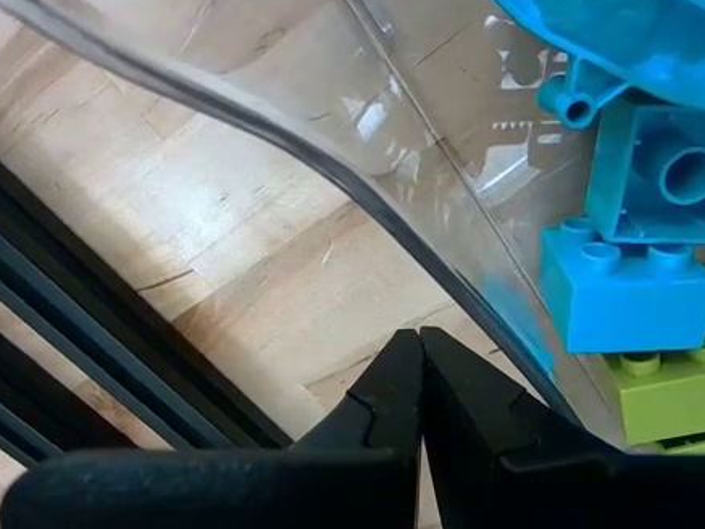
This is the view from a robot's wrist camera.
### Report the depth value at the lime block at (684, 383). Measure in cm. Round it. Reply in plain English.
Looking through the camera, the lime block at (684, 383) is about 12 cm away.

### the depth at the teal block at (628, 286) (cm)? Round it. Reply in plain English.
The depth of the teal block at (628, 286) is 11 cm.

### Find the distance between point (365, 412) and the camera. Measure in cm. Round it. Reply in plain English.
From the lens, point (365, 412) is about 7 cm away.

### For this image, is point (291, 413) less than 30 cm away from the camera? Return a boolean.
True

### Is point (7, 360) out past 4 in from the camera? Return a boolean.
True

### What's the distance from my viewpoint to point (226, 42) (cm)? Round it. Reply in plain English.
From the lens, point (226, 42) is about 13 cm away.

